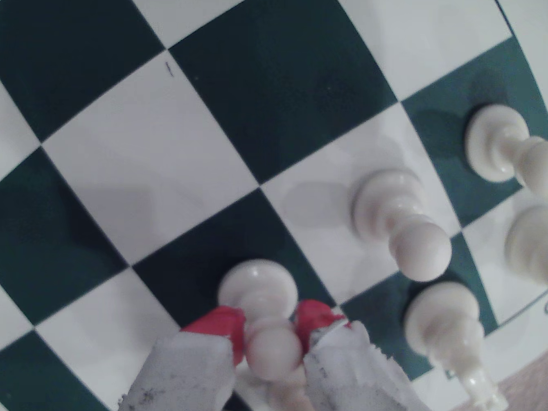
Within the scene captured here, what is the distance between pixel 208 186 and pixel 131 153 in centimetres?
1.9

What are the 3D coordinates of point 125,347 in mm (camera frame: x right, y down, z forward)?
(-39, 38, 126)

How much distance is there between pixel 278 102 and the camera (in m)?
0.108

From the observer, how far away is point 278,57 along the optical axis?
0.342ft

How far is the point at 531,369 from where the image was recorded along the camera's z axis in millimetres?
140

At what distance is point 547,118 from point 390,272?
5.9 cm

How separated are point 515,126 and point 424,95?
0.023m

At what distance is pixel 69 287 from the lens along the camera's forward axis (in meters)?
0.119

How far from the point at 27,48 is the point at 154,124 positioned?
0.037 meters

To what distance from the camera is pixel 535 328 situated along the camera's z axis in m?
0.133

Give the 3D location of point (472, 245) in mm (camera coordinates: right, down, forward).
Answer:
(52, 10, 121)

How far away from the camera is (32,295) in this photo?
120 millimetres

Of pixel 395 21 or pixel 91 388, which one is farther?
pixel 91 388

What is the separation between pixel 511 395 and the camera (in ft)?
0.469

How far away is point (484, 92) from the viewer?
0.108 metres

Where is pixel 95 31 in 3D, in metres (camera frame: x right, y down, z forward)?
(-0.039, -0.039, 0.100)

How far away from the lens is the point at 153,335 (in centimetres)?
12.5

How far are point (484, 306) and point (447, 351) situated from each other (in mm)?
30
